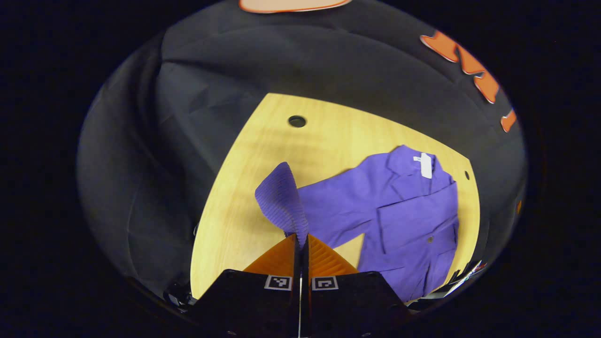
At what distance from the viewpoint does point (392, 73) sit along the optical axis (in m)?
0.27

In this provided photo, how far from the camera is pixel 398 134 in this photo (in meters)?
0.44

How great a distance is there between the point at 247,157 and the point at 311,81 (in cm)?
33.5

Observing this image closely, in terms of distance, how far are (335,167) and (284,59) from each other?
1.272ft

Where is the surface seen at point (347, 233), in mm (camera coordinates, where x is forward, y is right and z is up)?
(287, 103, -145)

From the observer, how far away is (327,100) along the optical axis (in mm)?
476

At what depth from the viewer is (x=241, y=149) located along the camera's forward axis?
1.215 ft

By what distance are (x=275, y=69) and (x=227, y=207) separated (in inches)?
18.52

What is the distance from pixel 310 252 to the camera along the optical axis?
0.10 meters

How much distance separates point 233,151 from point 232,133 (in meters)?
0.40

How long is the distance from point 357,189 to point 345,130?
0.21 m

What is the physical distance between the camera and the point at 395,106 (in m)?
0.40

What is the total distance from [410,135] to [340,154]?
35.0 cm

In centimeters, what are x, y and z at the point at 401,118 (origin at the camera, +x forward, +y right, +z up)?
(44.0, 38.9, 24.0)

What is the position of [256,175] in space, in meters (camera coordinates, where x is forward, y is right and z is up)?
(0.336, -0.100, -0.006)

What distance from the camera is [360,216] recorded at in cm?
31.8

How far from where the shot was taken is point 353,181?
1.148ft

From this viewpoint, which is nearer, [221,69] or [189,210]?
[221,69]

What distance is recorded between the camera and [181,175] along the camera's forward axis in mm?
606

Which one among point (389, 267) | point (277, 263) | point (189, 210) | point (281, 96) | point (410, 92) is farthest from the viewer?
point (189, 210)

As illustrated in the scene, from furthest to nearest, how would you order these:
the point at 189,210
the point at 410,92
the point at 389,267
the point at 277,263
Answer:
the point at 189,210
the point at 410,92
the point at 389,267
the point at 277,263

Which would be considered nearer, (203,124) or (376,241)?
(376,241)

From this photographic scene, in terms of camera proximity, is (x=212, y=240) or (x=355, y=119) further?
(x=355, y=119)
